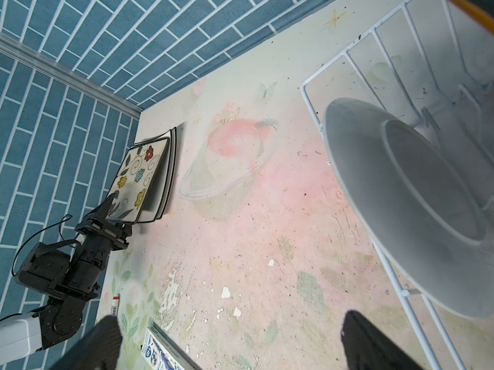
To get the tool pointing straight at the round plate at (410, 199), which way do I go and by how much? Say it as you would aloud.
Answer: Right by five inches, then up by zero inches.
